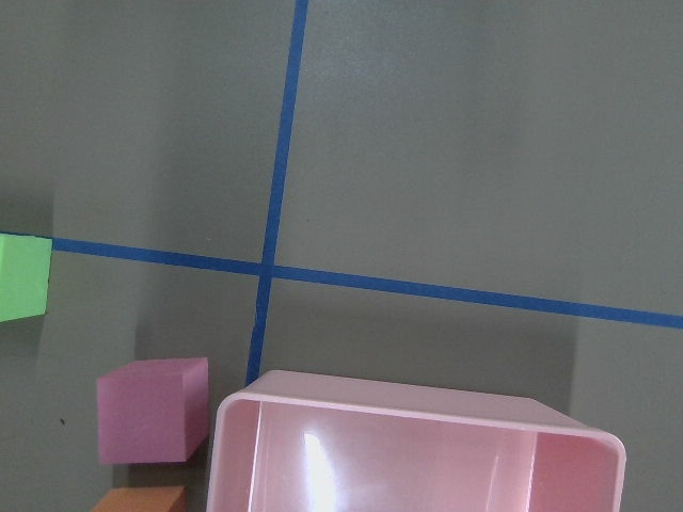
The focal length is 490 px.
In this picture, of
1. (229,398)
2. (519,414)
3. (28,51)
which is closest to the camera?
(229,398)

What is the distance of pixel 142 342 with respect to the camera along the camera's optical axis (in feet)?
1.313

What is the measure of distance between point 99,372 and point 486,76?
0.396 meters

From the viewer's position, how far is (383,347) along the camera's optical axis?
0.401 meters

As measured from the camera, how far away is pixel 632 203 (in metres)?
0.401

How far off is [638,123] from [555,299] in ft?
0.521

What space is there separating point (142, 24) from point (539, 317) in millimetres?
401

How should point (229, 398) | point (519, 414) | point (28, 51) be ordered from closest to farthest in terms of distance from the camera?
point (229, 398) → point (519, 414) → point (28, 51)

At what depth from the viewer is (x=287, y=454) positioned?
1.308ft

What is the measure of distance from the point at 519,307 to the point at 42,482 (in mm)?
415

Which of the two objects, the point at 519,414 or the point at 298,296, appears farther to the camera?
the point at 298,296

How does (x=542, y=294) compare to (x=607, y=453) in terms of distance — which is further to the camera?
(x=542, y=294)

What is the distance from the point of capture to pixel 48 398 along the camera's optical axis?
0.400 metres

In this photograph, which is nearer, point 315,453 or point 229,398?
point 229,398

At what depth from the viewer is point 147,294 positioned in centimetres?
40.0

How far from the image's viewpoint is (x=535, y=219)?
400 mm

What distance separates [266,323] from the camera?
400 millimetres

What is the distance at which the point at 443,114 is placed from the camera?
39.9 cm

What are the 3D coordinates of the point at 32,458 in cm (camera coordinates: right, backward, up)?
(-25.3, -40.1, -16.7)

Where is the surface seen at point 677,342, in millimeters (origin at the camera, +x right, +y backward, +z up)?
(275, -402, -73)

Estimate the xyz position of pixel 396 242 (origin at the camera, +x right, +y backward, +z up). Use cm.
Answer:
(4.5, -40.0, 0.9)

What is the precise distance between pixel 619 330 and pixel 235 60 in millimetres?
382

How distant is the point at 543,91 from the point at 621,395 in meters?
0.256
